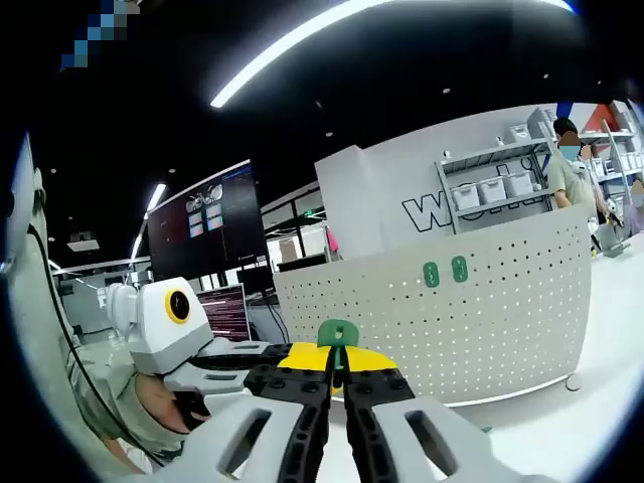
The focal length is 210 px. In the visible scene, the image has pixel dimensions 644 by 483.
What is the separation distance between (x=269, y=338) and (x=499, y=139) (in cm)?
350.4

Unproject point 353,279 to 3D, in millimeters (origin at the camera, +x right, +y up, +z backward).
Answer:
(38, -63, -409)

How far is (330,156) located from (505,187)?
2.414 meters

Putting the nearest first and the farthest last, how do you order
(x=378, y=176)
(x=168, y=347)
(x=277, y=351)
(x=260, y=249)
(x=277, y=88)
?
(x=168, y=347), (x=277, y=351), (x=260, y=249), (x=277, y=88), (x=378, y=176)

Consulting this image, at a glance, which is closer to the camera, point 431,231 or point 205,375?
point 205,375

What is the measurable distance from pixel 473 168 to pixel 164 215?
10.138ft

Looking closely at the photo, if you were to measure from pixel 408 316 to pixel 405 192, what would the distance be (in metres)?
2.622

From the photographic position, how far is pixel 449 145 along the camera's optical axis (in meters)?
2.332

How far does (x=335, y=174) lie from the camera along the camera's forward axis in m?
2.968

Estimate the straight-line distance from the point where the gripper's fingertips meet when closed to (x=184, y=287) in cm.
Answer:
13.3

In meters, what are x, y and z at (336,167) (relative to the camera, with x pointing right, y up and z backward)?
(0.039, 1.156, -2.951)

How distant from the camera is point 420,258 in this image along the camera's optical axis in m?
0.343

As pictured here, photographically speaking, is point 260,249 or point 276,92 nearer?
point 260,249

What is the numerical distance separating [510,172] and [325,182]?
8.866 feet

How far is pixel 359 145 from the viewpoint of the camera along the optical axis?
2.942 meters

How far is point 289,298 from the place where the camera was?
1.645 feet

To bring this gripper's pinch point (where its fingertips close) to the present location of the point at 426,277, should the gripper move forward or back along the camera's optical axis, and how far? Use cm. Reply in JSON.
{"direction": "forward", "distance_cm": 21.2}

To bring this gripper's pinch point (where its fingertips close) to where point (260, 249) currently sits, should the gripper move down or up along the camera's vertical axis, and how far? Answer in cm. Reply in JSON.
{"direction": "up", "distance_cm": 4.9}

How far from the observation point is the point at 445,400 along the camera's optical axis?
1.061 feet

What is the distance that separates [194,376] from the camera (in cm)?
9.7

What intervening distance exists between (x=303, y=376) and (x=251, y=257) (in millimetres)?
623

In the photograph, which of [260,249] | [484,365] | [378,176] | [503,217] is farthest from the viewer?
[378,176]

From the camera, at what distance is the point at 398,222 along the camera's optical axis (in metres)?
2.765

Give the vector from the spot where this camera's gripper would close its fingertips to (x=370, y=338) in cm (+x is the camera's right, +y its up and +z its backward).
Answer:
(6.4, -13.1, -27.4)

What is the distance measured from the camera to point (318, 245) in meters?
4.009

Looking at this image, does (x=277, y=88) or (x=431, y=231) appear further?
(x=431, y=231)

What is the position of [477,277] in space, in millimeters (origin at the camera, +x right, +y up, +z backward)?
(239, -50, -294)
